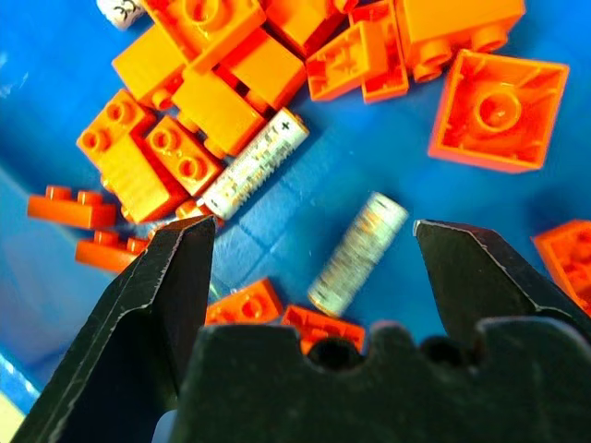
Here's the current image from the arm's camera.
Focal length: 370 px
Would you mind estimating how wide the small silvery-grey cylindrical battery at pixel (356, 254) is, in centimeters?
1.5 centimeters
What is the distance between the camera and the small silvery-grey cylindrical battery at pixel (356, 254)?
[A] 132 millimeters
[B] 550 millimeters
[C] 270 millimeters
A
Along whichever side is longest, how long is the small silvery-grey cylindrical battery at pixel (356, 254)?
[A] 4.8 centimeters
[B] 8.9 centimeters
A
